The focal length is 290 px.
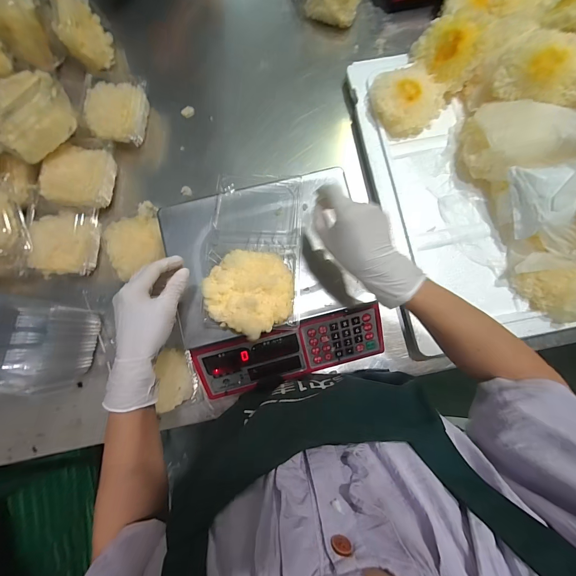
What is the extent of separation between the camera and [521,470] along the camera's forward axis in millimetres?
226

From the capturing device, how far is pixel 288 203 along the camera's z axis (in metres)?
0.45

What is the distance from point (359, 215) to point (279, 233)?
6.49 inches

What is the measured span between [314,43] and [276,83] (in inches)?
4.88

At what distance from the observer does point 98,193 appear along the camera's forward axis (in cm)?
50.9

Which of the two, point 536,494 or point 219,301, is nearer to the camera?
point 536,494

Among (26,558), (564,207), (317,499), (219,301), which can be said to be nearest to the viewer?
(317,499)

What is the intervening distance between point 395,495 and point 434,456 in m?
0.05

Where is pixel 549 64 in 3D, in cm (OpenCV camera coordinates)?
(39.6, -33.8, 44.1)

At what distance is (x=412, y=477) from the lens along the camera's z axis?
21.5 centimetres

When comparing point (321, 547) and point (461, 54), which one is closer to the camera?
point (321, 547)

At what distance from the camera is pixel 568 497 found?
0.639 feet

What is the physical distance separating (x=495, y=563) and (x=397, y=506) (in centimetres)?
5.5

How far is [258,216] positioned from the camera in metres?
0.45

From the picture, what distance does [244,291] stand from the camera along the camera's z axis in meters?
0.37

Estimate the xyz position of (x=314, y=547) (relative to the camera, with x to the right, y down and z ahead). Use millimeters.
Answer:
(16, 162, 183)

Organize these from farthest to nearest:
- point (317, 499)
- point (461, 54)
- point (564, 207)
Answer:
1. point (461, 54)
2. point (564, 207)
3. point (317, 499)

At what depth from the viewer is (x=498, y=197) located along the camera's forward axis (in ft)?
1.66

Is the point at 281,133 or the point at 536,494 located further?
the point at 281,133

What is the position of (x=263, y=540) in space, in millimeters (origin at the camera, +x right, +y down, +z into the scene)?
(-16, 163, 188)

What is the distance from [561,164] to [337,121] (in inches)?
14.97

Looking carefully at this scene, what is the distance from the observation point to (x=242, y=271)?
37.8 centimetres

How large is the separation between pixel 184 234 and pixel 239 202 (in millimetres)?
95
